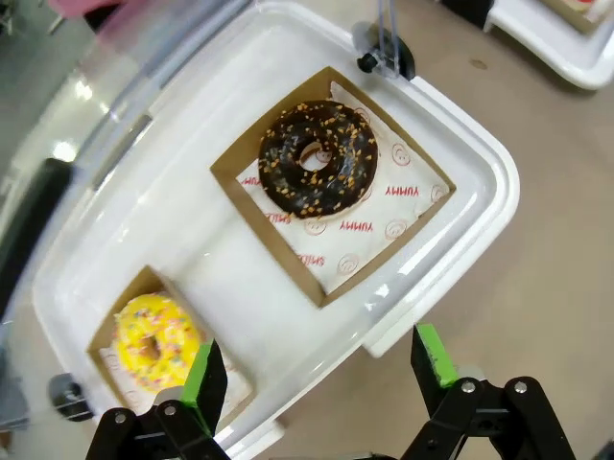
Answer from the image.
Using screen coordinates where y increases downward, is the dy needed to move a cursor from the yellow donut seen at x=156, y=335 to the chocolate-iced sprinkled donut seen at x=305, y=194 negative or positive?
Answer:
negative
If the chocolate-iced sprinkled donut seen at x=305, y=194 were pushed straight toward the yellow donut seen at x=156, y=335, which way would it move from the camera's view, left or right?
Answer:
left
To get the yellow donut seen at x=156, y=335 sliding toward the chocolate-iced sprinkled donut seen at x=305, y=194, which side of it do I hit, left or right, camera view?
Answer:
left
